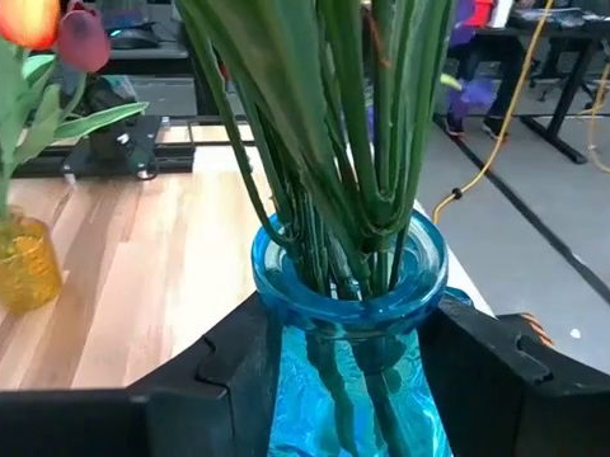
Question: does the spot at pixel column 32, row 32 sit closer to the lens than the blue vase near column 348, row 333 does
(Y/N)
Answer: N

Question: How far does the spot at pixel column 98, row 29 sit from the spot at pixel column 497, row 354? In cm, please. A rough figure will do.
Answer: 33

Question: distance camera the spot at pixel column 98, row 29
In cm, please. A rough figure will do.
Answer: 29

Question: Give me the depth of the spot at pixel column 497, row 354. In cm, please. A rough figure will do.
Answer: 7

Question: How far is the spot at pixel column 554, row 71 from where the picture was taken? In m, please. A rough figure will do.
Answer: 3.33

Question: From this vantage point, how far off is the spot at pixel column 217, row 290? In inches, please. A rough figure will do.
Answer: 18

